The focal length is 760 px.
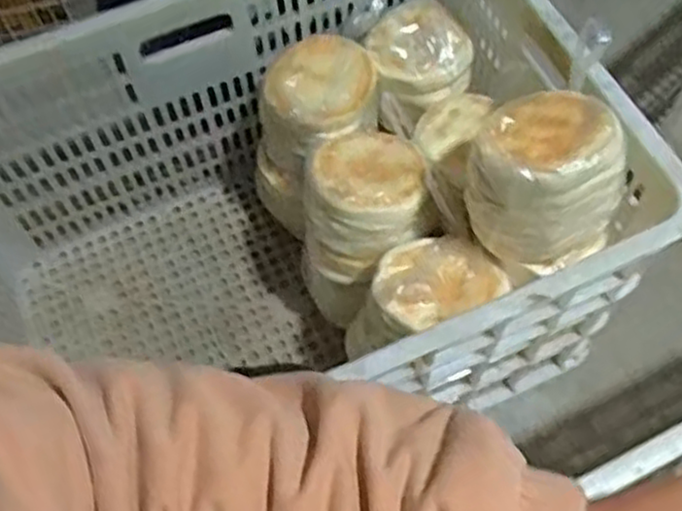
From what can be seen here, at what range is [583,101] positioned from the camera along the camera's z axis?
612 mm

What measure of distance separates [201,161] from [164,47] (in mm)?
189

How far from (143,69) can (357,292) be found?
309 millimetres

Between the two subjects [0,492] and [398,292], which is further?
[398,292]

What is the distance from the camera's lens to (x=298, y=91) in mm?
733

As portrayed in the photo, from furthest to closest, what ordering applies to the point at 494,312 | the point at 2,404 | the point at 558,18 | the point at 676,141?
the point at 676,141 → the point at 558,18 → the point at 494,312 → the point at 2,404

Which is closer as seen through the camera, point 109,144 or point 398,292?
point 398,292

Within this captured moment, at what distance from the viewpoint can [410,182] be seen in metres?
0.704

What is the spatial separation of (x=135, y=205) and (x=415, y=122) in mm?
372

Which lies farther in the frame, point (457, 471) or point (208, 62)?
point (208, 62)

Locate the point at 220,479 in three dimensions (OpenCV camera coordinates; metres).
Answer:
(-0.050, 0.092, 0.313)

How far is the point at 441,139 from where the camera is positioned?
0.737 meters

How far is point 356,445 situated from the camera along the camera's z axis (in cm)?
31.6

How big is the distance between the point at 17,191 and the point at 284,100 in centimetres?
32.9

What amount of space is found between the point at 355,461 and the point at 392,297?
335 mm

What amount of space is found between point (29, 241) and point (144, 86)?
263 mm

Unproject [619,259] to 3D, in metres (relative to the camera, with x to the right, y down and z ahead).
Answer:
(0.206, 0.003, 0.567)

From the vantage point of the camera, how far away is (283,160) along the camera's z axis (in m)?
0.804

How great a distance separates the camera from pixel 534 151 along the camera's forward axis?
595 mm

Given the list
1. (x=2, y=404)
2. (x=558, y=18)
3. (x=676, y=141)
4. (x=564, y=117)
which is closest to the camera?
(x=2, y=404)

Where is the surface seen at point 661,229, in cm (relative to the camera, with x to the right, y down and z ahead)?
(23.8, -1.9, 56.8)

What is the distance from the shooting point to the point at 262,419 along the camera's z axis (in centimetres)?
32.7

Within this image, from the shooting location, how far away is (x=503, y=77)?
0.739 meters
